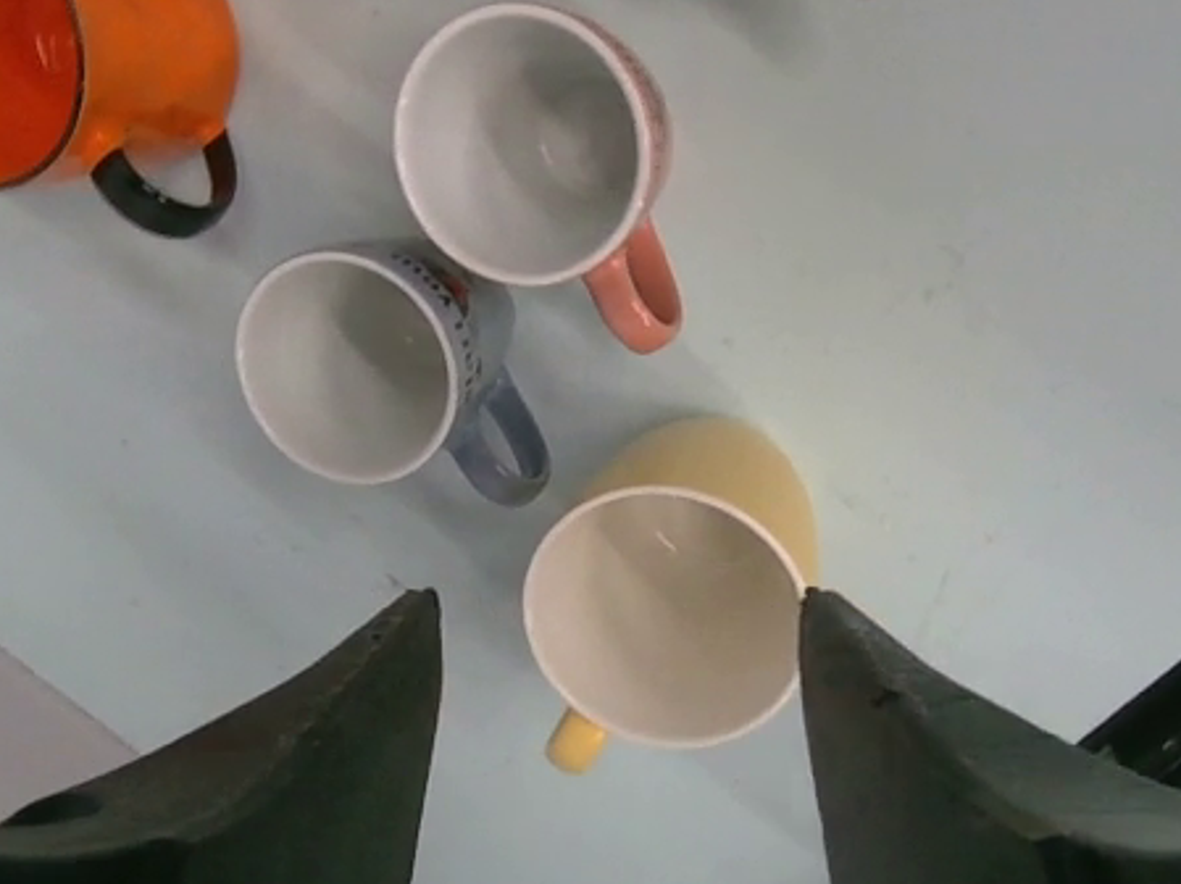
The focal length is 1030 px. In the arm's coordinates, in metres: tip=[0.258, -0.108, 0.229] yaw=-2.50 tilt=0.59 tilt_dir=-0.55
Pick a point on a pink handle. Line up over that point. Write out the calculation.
Pink handle: pixel (632, 285)
Where the gripper would land: (781, 333)
Gap right in the image ~ -0.035 m
Gap up in the image ~ 0.025 m
Image right, in the arm's axes = (cos(yaw), sin(yaw)) = (cos(-2.50), sin(-2.50)) = (-0.801, -0.598)
Image up, in the arm's axes = (-sin(yaw), cos(yaw)) = (0.598, -0.801)
Move = gap right * image right + gap up * image up = -0.035 * (-0.801, -0.598) + 0.025 * (0.598, -0.801) = (0.043, 0.001) m
Goal = tip + move = (0.258, -0.108) + (0.043, 0.001) = (0.301, -0.107) m
Length of the move = sqrt(0.043**2 + 0.001**2) = 0.043 m
Lined up already (within 0.02 m)? 0.043 >= 0.02, so no
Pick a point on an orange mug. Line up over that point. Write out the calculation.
Orange mug: pixel (19, 27)
Where the gripper would land: (781, 333)
Gap right in the image ~ -0.263 m
Gap up in the image ~ 0.101 m
Image right, in the arm's axes = (cos(yaw), sin(yaw)) = (cos(-2.50), sin(-2.50)) = (-0.801, -0.598)
Image up, in the arm's axes = (-sin(yaw), cos(yaw)) = (0.598, -0.801)
Move = gap right * image right + gap up * image up = -0.263 * (-0.801, -0.598) + 0.101 * (0.598, -0.801) = (0.271, 0.076) m
Goal = tip + move = (0.258, -0.108) + (0.271, 0.076) = (0.529, -0.032) m
Length of the move = sqrt(0.271**2 + 0.076**2) = 0.281 m
Lined up already (within 0.02 m)? 0.281 >= 0.02, so no
